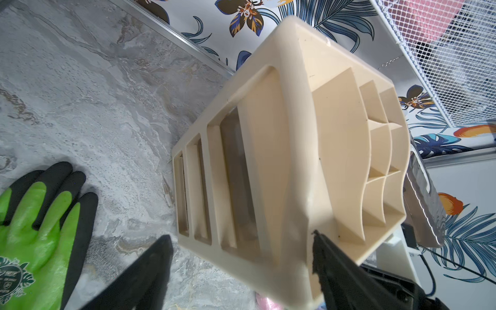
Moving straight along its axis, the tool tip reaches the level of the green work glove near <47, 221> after 83 millimeters.
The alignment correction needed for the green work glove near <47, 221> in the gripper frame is 233 millimeters to the left and 79 millimeters down.
